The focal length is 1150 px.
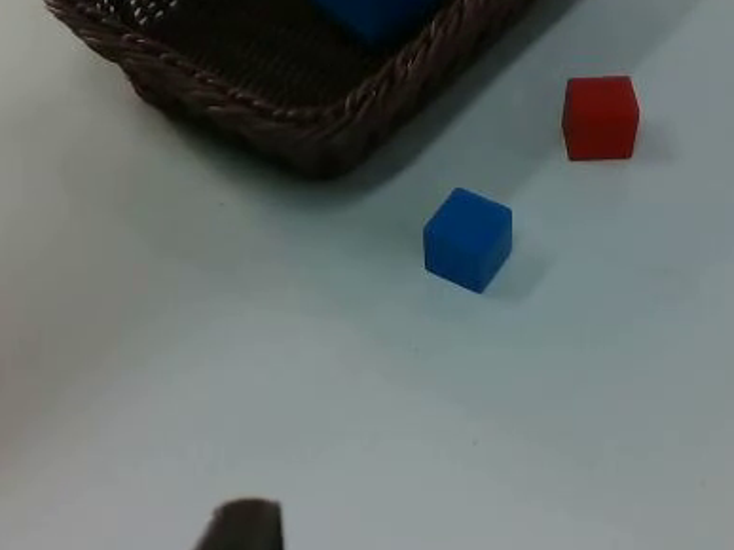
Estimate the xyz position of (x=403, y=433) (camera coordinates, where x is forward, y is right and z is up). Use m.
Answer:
(0.456, 0.014, -0.062)

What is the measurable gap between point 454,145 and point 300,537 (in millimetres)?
222

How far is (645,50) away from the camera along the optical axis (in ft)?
1.995

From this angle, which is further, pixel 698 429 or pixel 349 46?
pixel 349 46

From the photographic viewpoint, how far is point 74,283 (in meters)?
0.512

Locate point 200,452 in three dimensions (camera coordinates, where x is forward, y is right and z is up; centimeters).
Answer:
(45.2, -6.6, -7.0)

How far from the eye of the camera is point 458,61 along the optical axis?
570 millimetres

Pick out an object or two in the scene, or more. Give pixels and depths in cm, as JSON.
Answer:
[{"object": "red block", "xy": [598, 120], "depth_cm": 53.9}, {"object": "basket", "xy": [219, 99], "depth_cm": 49.7}, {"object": "small blue block", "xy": [465, 241], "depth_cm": 48.7}]

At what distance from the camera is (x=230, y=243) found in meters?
0.526

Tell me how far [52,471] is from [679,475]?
240 mm

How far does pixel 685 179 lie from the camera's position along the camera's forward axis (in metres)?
0.545

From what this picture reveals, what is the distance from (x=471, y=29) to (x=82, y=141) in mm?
199

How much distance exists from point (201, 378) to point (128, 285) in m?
0.064

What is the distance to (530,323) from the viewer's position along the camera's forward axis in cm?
49.1

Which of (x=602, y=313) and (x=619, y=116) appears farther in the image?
(x=619, y=116)

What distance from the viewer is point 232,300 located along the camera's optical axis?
50.3cm

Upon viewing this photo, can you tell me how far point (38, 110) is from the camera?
23.19 inches
